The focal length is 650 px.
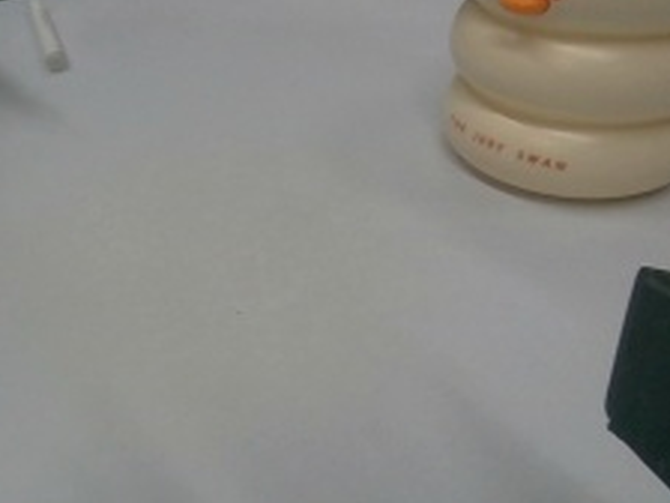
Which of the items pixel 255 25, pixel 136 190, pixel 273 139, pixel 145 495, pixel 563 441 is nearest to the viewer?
pixel 145 495

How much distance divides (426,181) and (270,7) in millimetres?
252

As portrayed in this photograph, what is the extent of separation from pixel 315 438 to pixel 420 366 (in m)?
0.042

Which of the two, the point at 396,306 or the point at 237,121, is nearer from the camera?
the point at 396,306

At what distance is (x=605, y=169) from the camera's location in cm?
25.9

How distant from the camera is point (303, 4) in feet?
1.564

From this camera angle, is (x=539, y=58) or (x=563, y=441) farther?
(x=539, y=58)

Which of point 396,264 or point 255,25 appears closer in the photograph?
point 396,264

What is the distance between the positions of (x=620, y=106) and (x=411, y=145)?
95mm

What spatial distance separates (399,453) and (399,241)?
0.313 feet

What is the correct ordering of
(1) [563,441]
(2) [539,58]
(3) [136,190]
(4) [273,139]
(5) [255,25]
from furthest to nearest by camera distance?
(5) [255,25] → (4) [273,139] → (3) [136,190] → (2) [539,58] → (1) [563,441]

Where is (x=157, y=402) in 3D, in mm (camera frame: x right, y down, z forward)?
(-54, 46, 191)

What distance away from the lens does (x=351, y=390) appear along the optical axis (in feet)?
0.648

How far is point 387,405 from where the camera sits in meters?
0.194

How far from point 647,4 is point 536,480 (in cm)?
15.1

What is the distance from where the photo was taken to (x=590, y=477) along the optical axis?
0.179 metres

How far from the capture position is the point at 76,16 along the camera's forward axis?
1.550ft

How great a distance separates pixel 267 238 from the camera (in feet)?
0.840

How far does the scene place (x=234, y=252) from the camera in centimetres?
24.9

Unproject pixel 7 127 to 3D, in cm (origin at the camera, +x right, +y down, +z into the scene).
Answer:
(-17.8, -6.8, 33.1)

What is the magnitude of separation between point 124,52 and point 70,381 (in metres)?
0.283

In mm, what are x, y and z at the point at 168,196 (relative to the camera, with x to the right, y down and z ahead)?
(-73, -24, 280)

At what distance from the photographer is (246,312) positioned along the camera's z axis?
0.223m
